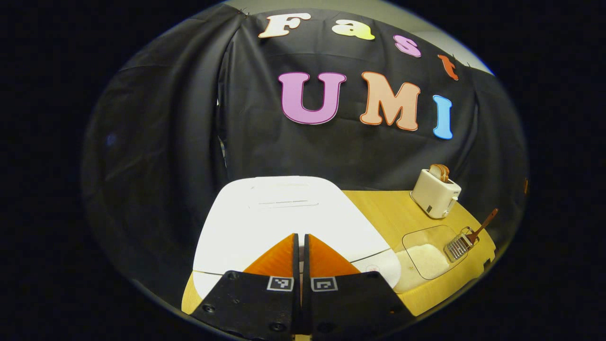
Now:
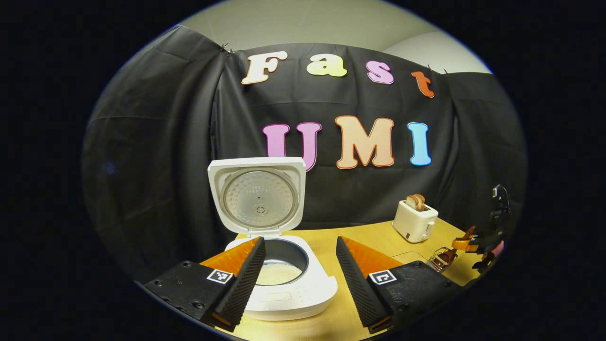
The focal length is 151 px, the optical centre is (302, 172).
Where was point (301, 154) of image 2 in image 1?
[320, 103]
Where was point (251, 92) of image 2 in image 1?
[268, 44]
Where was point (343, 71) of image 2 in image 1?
[371, 36]
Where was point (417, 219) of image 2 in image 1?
[443, 191]
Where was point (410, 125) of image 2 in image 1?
[435, 97]
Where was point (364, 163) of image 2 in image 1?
[389, 122]
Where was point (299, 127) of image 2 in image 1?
[321, 76]
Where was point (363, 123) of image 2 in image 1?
[390, 83]
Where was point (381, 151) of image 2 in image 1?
[407, 114]
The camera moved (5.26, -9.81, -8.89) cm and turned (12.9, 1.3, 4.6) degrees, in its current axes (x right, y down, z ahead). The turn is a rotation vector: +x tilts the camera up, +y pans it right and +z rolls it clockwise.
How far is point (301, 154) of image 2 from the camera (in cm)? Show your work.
Match in image 1: (320, 103)
Lens distortion: too large to triangulate
Depth by eye: about 76.9 cm
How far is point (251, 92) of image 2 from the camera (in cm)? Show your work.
Match in image 1: (268, 44)
Lens distortion: too large to triangulate
Depth by eye: about 74.1 cm
